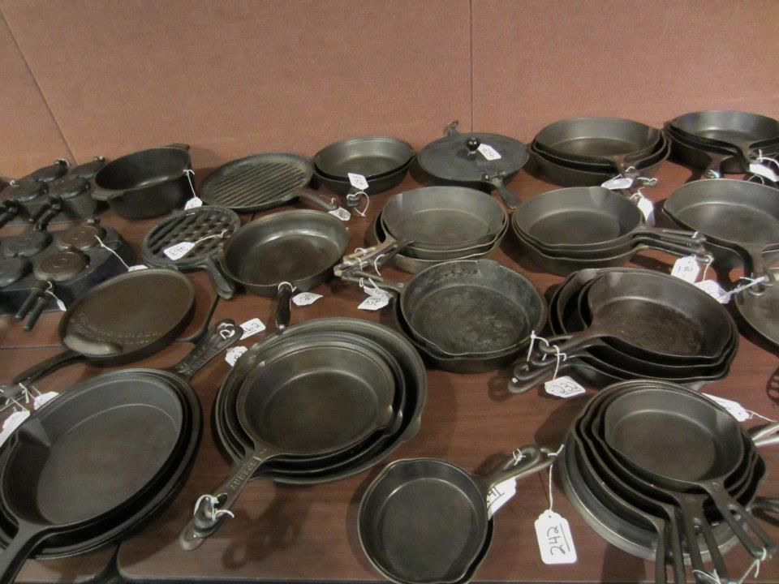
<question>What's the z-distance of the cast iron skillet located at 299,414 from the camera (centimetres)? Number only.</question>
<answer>70</answer>
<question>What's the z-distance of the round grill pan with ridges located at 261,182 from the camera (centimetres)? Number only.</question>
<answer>113</answer>
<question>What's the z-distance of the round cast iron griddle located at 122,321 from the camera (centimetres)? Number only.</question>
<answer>85</answer>
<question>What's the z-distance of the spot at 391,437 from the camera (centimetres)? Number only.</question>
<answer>64</answer>
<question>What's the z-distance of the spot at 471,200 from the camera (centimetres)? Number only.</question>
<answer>99</answer>
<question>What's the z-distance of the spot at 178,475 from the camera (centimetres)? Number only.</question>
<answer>64</answer>
